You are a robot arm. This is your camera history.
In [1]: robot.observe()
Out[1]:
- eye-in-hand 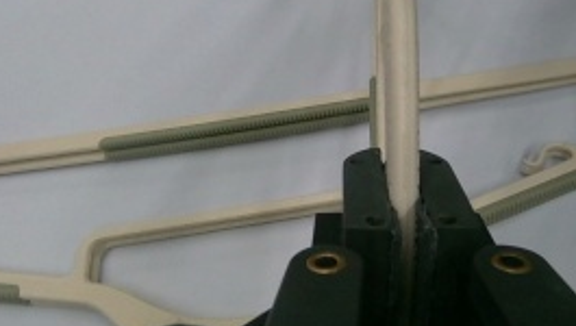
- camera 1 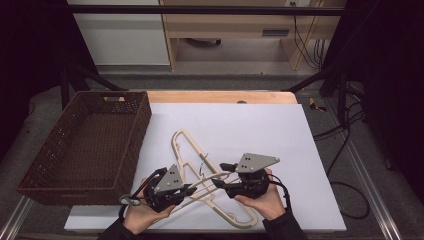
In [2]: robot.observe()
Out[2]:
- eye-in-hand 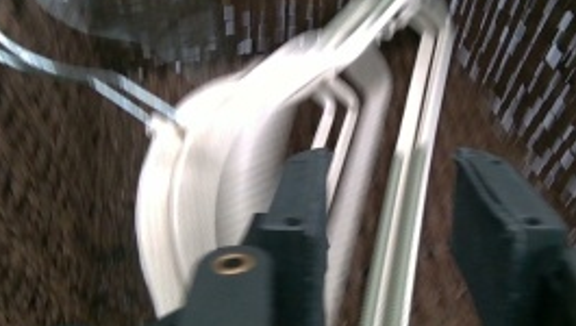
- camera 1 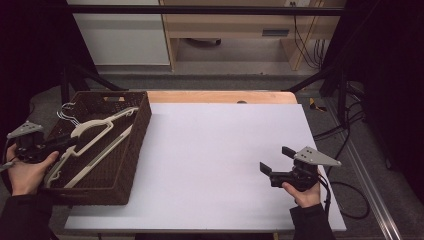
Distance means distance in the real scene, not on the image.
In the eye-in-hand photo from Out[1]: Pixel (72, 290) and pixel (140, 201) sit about 51mm from each other.
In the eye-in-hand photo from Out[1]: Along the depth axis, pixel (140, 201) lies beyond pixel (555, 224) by 43mm.
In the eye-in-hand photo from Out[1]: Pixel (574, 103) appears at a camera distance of 240mm.
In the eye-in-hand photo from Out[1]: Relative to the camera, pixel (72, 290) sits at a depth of 225mm.
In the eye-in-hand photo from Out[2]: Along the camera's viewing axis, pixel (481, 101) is 312mm out.
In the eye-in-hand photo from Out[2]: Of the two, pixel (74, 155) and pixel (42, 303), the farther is pixel (74, 155).
